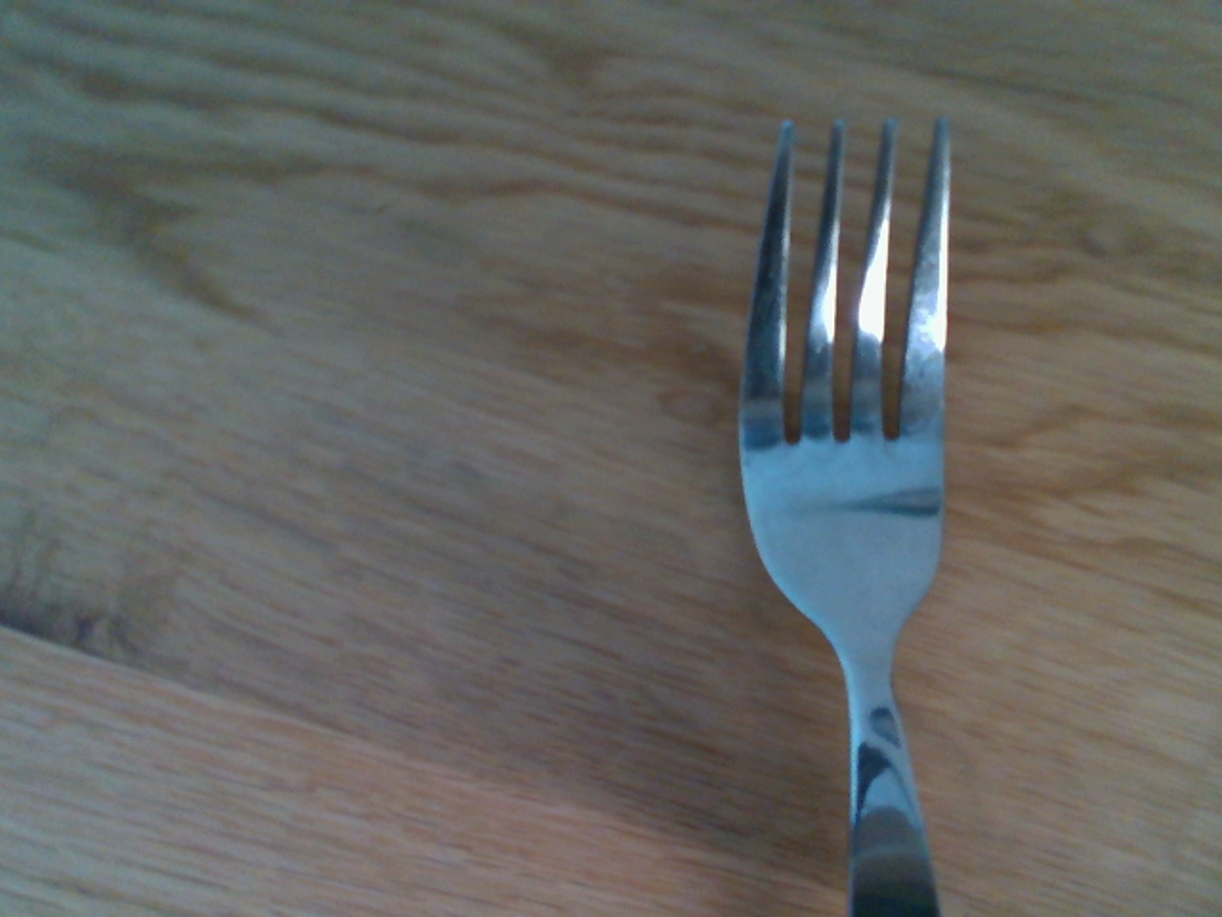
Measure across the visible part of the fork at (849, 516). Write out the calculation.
True span ≈ 2.7 cm
Endpoints: (749, 515), (942, 518)
Span in the image = √((942 − 749)² + (518 − 515)²) = 193 px
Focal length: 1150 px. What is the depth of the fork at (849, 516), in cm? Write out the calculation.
Distance from the camera = focal length × true span ÷ span in the image = 1150 × 2.7 ÷ 193 = 16.1 cm
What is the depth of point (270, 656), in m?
0.165
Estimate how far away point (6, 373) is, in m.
0.166
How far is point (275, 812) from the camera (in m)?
0.164
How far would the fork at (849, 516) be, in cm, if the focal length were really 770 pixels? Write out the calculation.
Distance from the camera = focal length × true span ÷ span in the image = 770 × 2.7 ÷ 193 = 10.8 cm
